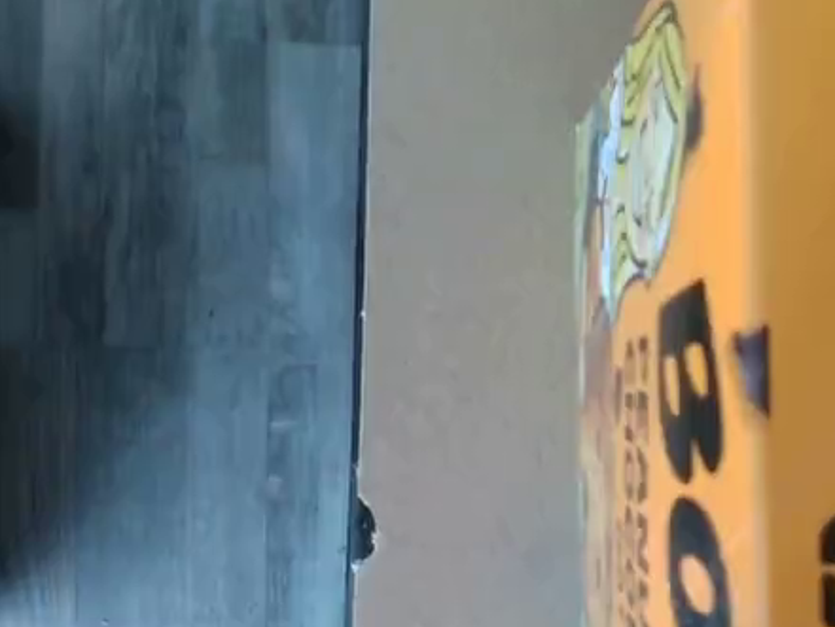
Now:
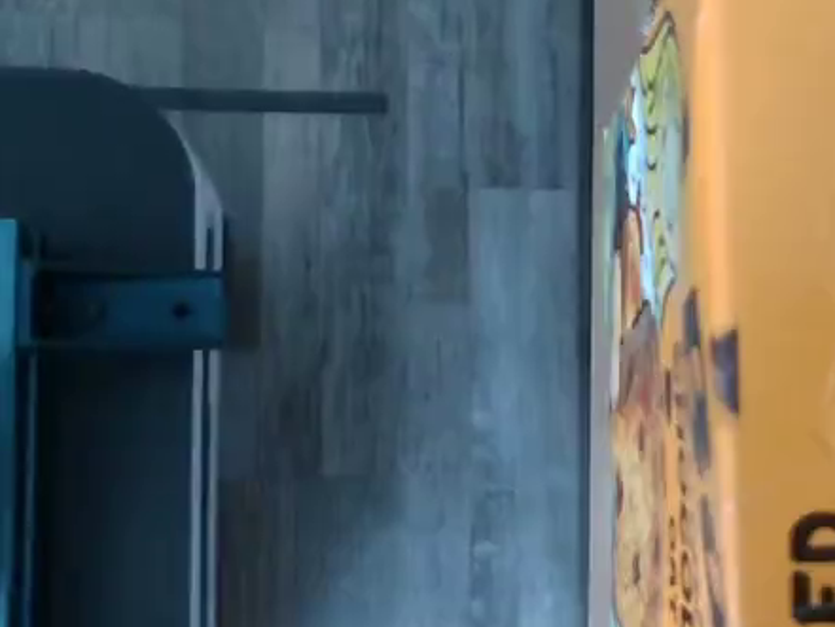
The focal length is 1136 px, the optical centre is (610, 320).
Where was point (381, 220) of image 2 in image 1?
[171, 74]
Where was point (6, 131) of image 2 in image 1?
out of view
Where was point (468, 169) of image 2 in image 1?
[267, 20]
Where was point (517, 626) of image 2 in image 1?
[317, 503]
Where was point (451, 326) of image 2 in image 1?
[248, 190]
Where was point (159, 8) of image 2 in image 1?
out of view
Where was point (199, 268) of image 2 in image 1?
out of view
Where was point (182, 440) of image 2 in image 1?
out of view
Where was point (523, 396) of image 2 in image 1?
[327, 266]
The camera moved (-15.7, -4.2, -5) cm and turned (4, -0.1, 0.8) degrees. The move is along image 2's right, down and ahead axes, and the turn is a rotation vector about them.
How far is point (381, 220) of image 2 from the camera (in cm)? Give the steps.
Match in image 1: (171, 74)
Lens distortion: small
With the camera's turn undone = (171, 74) rotated by (-4, 0.1, -0.8) degrees = (176, 162)
Parallax in x = 176 − 381 = -205 px
Pixels from centre = 176 − 610 = -434 px
Depth = (focal length × move right − pixels from centre × move ahead) / parallax = (1136 × (-15.7) − (-434) × (-5)) / (-205) = (-17835.2 − 2170) / (-205) = -20005.2 / (-205) = 97.6 cm
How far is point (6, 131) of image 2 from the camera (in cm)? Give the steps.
Match in image 1: out of view, so can't triangulate
Depth by eye ≈ 63.5 cm
